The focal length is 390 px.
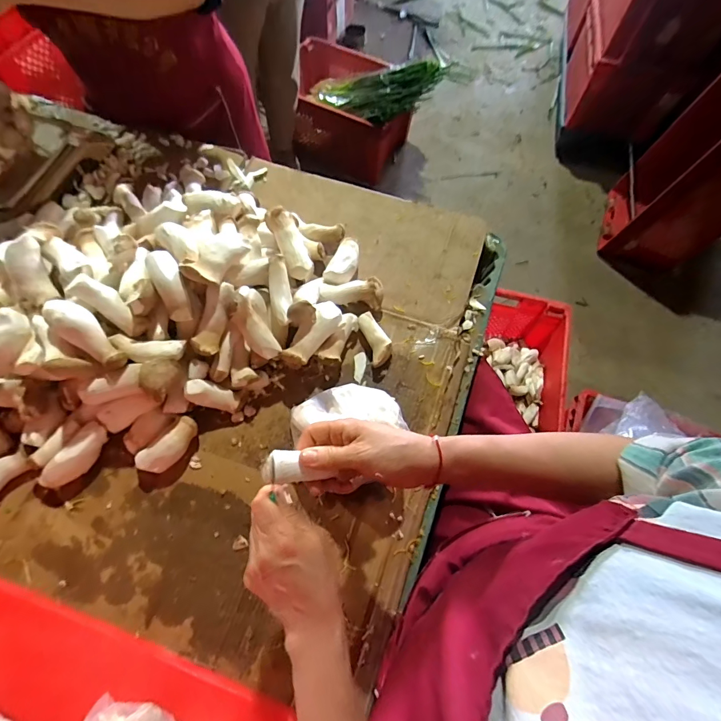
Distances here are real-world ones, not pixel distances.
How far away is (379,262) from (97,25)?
639 mm

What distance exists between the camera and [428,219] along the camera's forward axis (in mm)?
729

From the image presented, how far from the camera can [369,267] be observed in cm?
71.4

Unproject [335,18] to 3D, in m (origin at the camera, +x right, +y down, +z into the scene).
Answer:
(-0.134, -1.841, 2.114)

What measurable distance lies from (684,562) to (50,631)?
65.1 cm

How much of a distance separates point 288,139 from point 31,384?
1.59m

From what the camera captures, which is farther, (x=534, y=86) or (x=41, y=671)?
(x=534, y=86)

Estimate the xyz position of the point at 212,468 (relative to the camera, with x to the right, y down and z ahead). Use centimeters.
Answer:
(-21.2, 15.5, 56.1)

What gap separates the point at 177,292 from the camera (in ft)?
1.71

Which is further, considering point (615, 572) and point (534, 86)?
point (534, 86)

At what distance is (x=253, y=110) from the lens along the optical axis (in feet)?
3.06

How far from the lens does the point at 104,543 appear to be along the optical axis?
1.710ft

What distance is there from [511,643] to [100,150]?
980 millimetres

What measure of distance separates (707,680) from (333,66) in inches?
93.69

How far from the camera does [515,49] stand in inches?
88.42

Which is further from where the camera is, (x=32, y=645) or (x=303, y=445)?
(x=32, y=645)

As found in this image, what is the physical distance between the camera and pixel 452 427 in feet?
2.00

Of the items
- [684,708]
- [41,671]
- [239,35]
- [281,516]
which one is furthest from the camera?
[239,35]

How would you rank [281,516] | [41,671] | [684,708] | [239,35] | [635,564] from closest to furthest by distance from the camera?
1. [684,708]
2. [635,564]
3. [281,516]
4. [41,671]
5. [239,35]

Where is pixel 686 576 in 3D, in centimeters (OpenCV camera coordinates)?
(18.0, 11.9, 21.7)

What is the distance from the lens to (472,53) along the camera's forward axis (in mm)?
2263

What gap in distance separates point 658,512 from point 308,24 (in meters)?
2.58

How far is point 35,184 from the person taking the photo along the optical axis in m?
0.67
